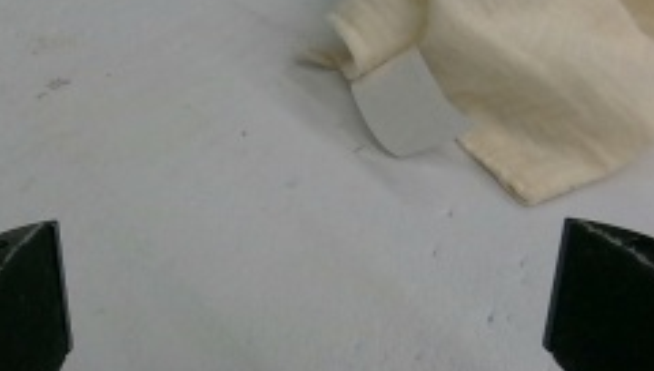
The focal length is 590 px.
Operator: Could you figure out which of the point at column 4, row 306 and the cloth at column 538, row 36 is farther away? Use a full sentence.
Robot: Looking at the point at column 4, row 306 and the cloth at column 538, row 36, the one further back is the cloth at column 538, row 36.
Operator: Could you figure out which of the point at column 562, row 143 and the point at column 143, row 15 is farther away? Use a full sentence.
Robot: Looking at the point at column 562, row 143 and the point at column 143, row 15, the one further back is the point at column 143, row 15.
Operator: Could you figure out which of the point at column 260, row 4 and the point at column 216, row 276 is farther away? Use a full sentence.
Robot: Looking at the point at column 260, row 4 and the point at column 216, row 276, the one further back is the point at column 260, row 4.
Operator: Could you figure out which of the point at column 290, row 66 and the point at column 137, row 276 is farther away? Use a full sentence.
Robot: Looking at the point at column 290, row 66 and the point at column 137, row 276, the one further back is the point at column 290, row 66.
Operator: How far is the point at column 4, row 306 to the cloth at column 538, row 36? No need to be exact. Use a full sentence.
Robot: Measured point to point, the point at column 4, row 306 and the cloth at column 538, row 36 are 0.20 m apart.
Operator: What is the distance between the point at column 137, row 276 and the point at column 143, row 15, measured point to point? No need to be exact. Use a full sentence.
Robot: The point at column 137, row 276 and the point at column 143, row 15 are 0.15 m apart.
